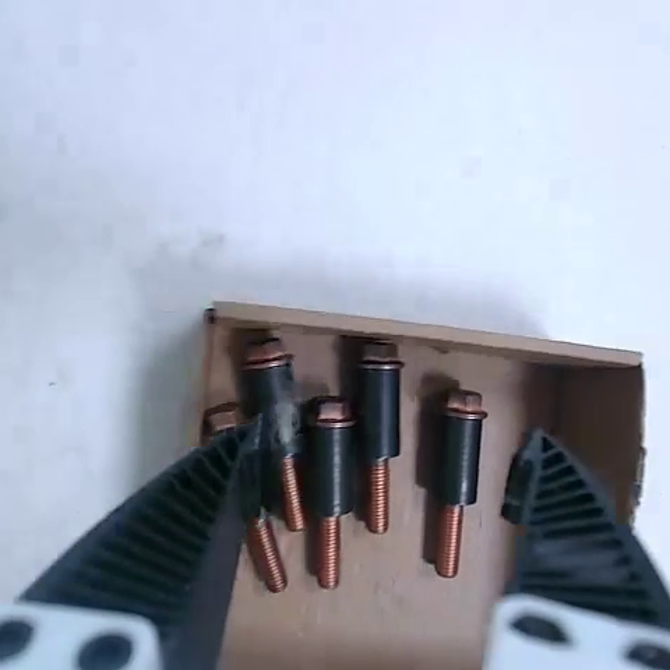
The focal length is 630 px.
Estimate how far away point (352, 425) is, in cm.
23.9
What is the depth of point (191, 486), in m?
0.111
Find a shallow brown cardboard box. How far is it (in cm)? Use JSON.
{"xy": [394, 614], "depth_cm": 25.5}
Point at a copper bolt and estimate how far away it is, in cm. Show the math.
Pixel: (328, 533)
Edge pixels: (327, 588), (330, 517)
Apparent size = √((330 - 327)² + (588 - 517)²) = 71 px
True size ≈ 2.8 cm
Distance = focal length × true size / apparent size = 630 × 2.8 / 71 = 24.8 cm
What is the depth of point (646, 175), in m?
0.268
